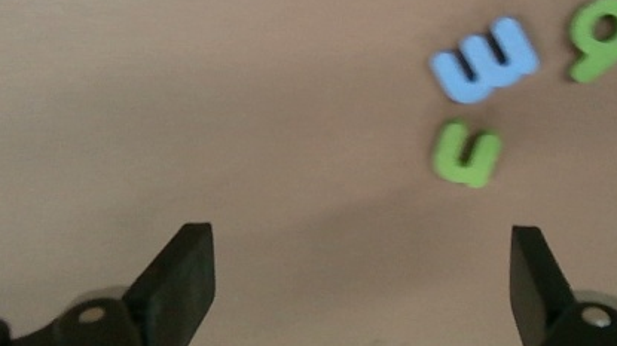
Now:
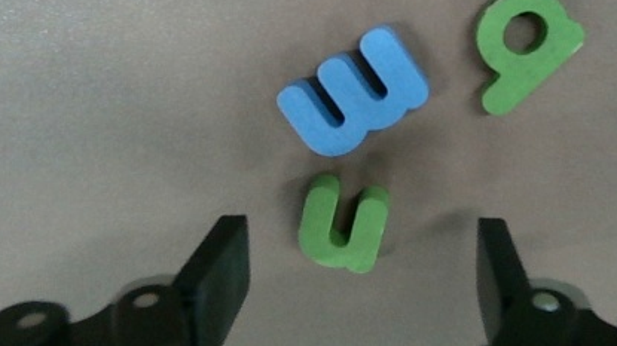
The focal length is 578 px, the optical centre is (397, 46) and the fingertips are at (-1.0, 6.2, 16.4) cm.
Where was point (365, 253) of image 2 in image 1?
[481, 174]
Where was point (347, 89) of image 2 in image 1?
[480, 58]
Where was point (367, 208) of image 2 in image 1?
[485, 141]
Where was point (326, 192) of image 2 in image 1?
[457, 127]
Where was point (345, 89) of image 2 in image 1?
[479, 57]
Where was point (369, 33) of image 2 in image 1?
[498, 20]
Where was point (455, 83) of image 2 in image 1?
[555, 59]
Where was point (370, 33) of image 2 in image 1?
[499, 21]
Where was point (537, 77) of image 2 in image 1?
[613, 59]
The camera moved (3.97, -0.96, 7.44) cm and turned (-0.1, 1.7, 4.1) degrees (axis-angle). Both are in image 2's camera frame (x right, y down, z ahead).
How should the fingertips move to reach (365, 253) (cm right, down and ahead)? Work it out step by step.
Same point in image 1: (481, 174)
Lens distortion: small
Without the rotation = (481, 174) rotated by (0.1, -1.7, -4.1) degrees = (472, 167)
Parallax in x = 472 - 365 = 107 px
Pixels from centre = 472 - 397 = 75 px
Depth = (focal length × move right - pixels from centre × move ahead) / parallax = (578 × 3.97 - 75 × 7.44) / 107 = (2294.66 - 558) / 107 = 1736.66 / 107 = 16.2 cm
Right of the camera = (x - centre x) × depth / focal length = (365 - 397) × 16.2 / 578 = -0.9 cm
Down from the camera = (y - centre y) × depth / focal length = (253 - 46) × 16.2 / 578 = 5.8 cm
From the fingertips = (right, down, depth) - fingertips = (-0.9, 5.8, 16.2) - (-1.0, 6.2, 16.4) = (0.1, -0.4, -0.2) cm
Between the fingers? yes
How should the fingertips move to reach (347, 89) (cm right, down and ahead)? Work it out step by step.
Same point in image 1: (480, 58)
Lens distortion: small
Without the rotation = (480, 58) rotated by (0.1, -1.7, -4.1) degrees = (463, 52)
Parallax in x = 463 - 347 = 116 px
Pixels from centre = 463 - 397 = 66 px
Depth = (focal length × move right - pixels from centre × move ahead) / parallax = (578 × 3.97 - 66 × 7.44) / 116 = (2294.66 - 491.04) / 116 = 1803.62 / 116 = 15.5 cm
Right of the camera = (x - centre x) × depth / focal length = (347 - 397) × 15.5 / 578 = -1.3 cm
Down from the camera = (y - centre y) × depth / focal length = (89 - 46) × 15.5 / 578 = 1.2 cm
From the fingertips = (right, down, depth) - fingertips = (-1.3, 1.2, 15.5) - (-1.0, 6.2, 16.4) = (-0.3, -5.0, -0.9) cm
Between the fingers? no
